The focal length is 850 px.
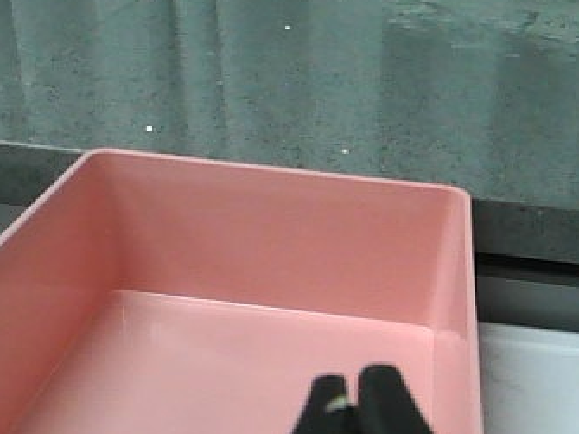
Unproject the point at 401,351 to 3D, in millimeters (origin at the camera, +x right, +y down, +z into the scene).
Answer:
(70, 83, 525)

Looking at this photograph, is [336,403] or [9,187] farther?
[9,187]

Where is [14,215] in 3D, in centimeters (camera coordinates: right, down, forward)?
(-18.1, -0.1, 58.1)

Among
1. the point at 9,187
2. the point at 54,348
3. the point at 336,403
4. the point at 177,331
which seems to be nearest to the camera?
the point at 336,403

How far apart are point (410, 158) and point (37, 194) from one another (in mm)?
248

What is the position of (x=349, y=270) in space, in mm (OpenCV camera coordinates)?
(39, 34, 542)

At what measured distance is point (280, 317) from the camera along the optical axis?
1.816 ft

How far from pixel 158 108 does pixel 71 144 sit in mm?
90

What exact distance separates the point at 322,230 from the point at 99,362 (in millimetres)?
153

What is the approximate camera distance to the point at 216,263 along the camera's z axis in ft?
1.821

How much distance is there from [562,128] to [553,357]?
0.649ft

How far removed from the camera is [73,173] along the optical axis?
0.512 meters

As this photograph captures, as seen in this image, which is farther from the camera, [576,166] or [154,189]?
[576,166]

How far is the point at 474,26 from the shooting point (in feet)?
3.010

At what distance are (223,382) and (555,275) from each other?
0.227 m

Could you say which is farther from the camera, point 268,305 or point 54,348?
point 268,305

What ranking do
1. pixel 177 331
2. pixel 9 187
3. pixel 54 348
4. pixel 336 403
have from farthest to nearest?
1. pixel 9 187
2. pixel 177 331
3. pixel 54 348
4. pixel 336 403

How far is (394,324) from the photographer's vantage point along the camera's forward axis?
1.808 feet

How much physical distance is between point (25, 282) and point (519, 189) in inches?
11.84

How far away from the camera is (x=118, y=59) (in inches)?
28.58

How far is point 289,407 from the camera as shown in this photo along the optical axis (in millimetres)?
474

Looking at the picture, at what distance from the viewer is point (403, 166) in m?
0.562

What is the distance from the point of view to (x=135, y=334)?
1.739 ft
